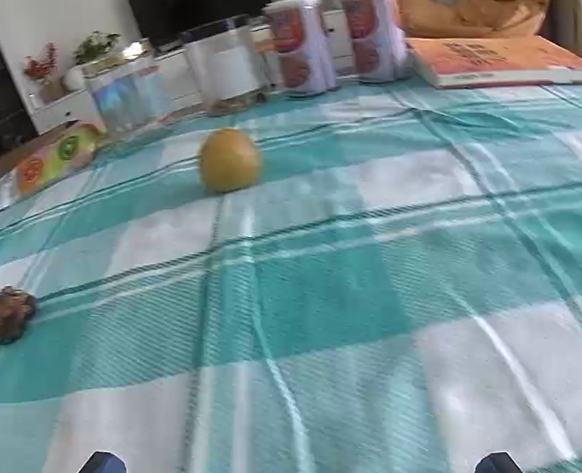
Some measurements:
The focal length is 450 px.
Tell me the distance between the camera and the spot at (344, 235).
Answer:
9.9 inches
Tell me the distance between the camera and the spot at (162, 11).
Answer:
100.5 inches
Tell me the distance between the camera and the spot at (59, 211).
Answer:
16.6 inches
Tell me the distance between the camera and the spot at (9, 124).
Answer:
108.0 inches
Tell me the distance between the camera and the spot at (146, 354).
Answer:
8.3 inches
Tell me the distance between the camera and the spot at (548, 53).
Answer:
17.9 inches
